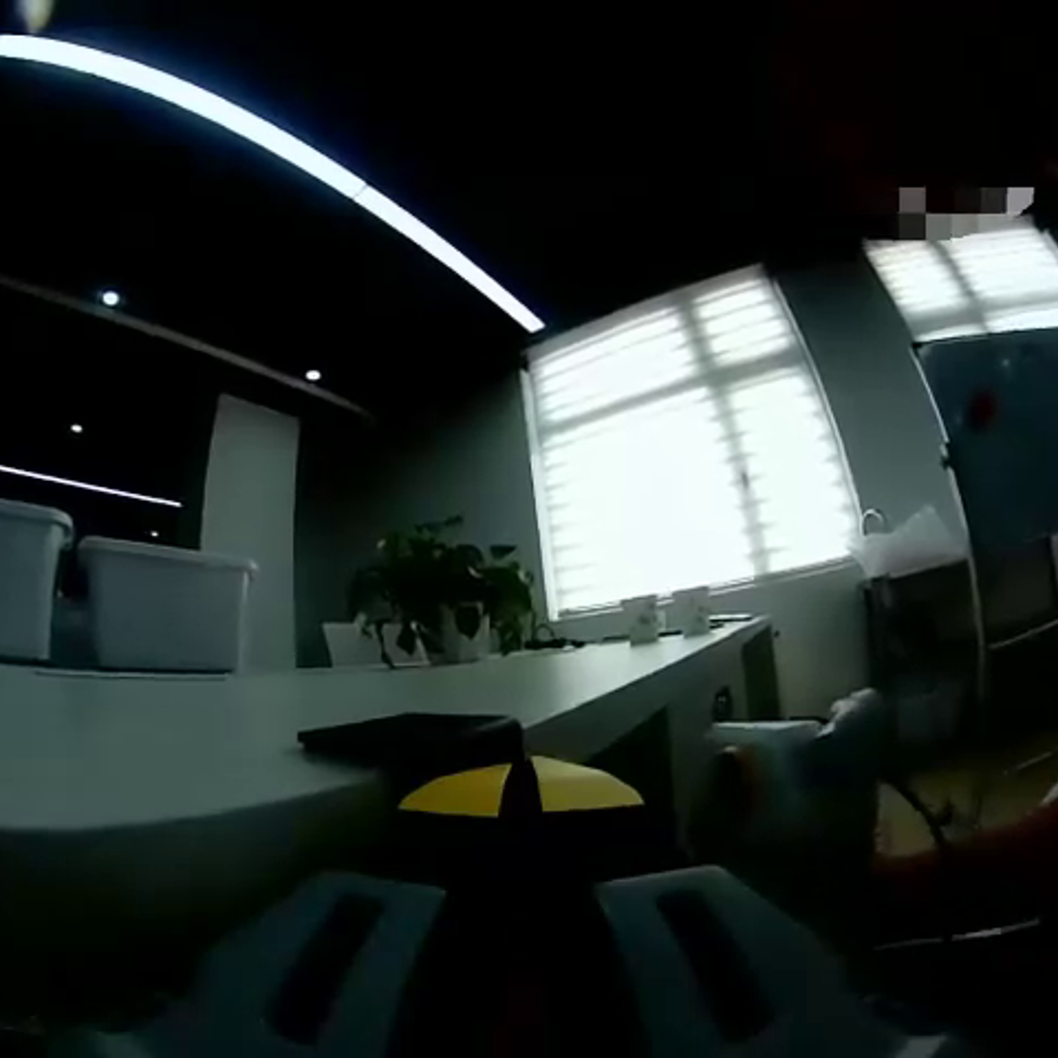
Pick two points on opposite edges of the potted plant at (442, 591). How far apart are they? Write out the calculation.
Physical span ~ 39.1 cm
Opposite edges: (354, 609), (527, 575)
Span in the image = sqrt((527 - 354)**2 + (609 - 575)**2) = 176 px
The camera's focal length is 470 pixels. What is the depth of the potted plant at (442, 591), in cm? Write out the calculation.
Distance = focal length * physical span / span in the image = 470 * 39.1 / 176 = 104.4 cm
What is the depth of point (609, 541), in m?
2.485
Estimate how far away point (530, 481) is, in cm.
279.8
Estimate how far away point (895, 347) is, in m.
1.673
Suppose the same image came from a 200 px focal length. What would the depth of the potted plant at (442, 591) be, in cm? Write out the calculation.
Distance = focal length * physical span / span in the image = 200 * 39.1 / 176 = 44.4 cm
